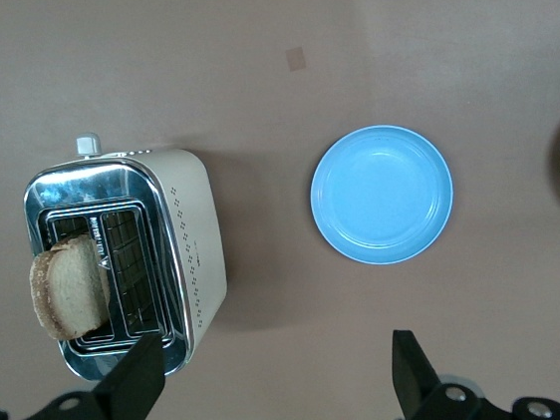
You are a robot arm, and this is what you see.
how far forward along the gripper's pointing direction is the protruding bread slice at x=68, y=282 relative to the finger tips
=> 21.5 centimetres from the fingertips.
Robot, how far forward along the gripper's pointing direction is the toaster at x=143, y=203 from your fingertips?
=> Roughly 23.1 centimetres ahead of the tips.
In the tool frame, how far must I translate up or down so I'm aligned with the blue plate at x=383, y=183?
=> For the arm to point straight at the blue plate at x=383, y=183, its up/down shift in gripper coordinates is 4.2 centimetres up.
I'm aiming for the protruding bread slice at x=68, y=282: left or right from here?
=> That's left.
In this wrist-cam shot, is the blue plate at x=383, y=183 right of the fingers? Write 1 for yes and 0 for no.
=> 1
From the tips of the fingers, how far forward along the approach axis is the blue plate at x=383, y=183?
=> Close to 39.6 centimetres.
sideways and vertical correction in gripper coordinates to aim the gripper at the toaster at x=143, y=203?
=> To line the gripper up with the toaster at x=143, y=203 in its own frame, it should move 15.4 centimetres to the left and 3.2 centimetres up.
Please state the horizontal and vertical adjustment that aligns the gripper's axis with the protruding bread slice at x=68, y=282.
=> Move 22.7 centimetres to the left and 4.7 centimetres down.
